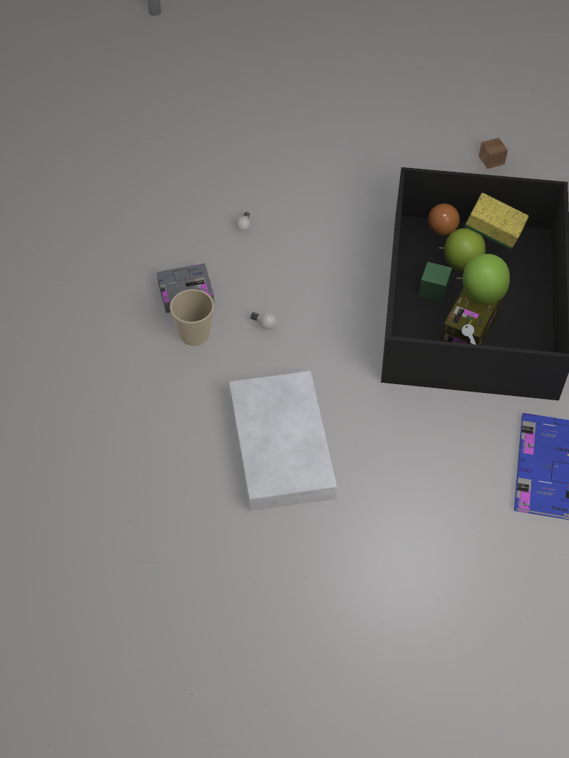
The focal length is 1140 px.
Prompt: depth from camera for the box located at (183, 282)
Report lengths in m.
Response: The depth is 2.03 m.

Prompt: So how far away from us is the sponge located at (496, 221) in this picture in m?
Response: Somewhere near 2.01 m.

Prompt: More than 0.8 m between the camera and point (545, 375)? Reply YES or NO.
Response: YES

Prompt: Given point (132, 705) and the cube located at (435, 281), return the one farther from the camera.
Response: The cube located at (435, 281), by depth.

Prompt: For this photo, is point (410, 166) or point (157, 510) closer to the camera?
Response: I'd say point (157, 510).

Prompt: what is distance between the cube located at (435, 281) and the sponge located at (496, 221)
Report lengths in m.
Response: My estimate is 0.15 m.

